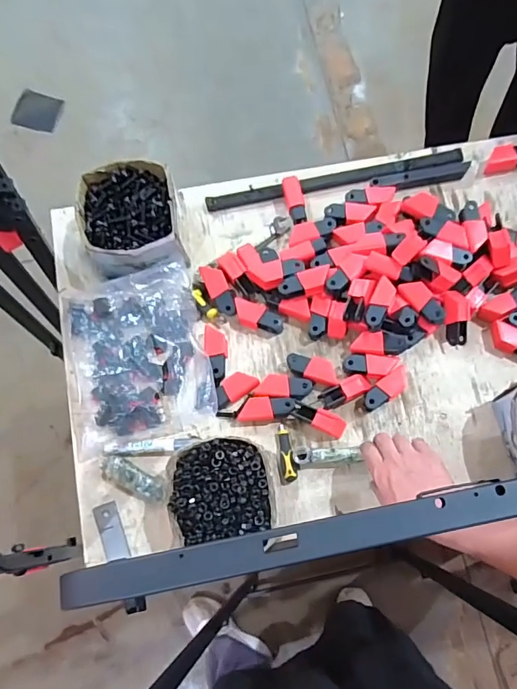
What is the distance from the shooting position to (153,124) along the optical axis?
74.40 inches

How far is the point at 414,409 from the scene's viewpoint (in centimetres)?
66.3

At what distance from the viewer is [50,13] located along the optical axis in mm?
2026

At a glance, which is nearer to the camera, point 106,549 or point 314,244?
point 106,549

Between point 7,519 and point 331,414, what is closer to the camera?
point 331,414

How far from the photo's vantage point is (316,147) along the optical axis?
179.2 cm

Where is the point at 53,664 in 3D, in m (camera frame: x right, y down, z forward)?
(-0.591, 0.941, 1.273)

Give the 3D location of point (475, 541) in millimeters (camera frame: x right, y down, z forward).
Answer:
(235, 214, 433)

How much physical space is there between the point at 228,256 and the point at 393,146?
1.27m

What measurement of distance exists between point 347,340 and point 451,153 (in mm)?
388

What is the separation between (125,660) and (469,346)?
1.29 meters

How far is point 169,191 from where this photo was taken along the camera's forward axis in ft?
2.47

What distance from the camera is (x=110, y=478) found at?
672mm

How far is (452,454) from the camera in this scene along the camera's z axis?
631 millimetres

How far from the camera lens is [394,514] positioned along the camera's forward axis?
1.111 feet

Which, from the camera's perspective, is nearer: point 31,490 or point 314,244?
point 314,244

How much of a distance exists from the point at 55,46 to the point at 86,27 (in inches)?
5.33

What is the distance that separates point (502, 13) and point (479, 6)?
0.200ft

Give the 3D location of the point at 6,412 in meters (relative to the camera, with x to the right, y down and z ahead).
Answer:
(-0.768, 0.234, 1.508)

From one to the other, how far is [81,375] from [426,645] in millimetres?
1176

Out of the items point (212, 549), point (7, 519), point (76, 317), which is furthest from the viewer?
point (7, 519)

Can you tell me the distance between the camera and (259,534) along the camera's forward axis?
0.34 metres

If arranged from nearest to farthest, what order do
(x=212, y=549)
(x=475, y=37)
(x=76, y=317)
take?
(x=212, y=549) < (x=76, y=317) < (x=475, y=37)
